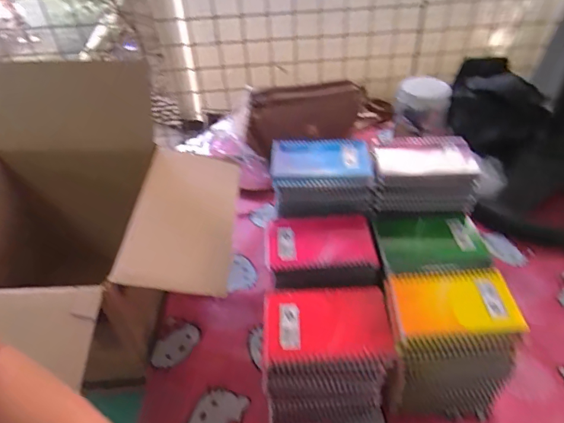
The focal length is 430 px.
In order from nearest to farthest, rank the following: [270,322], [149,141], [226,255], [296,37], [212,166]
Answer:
[270,322], [226,255], [212,166], [149,141], [296,37]

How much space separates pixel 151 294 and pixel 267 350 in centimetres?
25.8

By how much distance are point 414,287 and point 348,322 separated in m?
0.091

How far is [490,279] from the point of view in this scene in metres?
0.493

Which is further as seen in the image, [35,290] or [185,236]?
[185,236]

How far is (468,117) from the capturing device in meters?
0.884

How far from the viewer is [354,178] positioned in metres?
0.577

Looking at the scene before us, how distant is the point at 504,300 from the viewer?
0.479 meters

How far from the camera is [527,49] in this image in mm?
982

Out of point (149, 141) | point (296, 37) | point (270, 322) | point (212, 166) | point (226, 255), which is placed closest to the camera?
point (270, 322)

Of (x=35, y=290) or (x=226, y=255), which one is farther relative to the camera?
(x=226, y=255)

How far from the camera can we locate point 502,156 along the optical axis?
2.693 ft

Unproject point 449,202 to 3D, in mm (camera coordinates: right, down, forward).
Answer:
(227, -13, 579)

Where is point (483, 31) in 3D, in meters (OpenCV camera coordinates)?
(0.455, -0.407, 0.971)

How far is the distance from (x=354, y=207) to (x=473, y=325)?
22.1 centimetres

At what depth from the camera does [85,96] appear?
2.616ft

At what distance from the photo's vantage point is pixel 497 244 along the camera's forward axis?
2.396 feet

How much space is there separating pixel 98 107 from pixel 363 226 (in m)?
0.535

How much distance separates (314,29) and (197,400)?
2.457ft

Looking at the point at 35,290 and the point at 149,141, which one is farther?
the point at 149,141

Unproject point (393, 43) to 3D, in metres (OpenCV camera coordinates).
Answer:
(0.250, -0.375, 0.969)

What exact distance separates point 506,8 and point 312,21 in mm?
429

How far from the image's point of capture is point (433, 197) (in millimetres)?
578
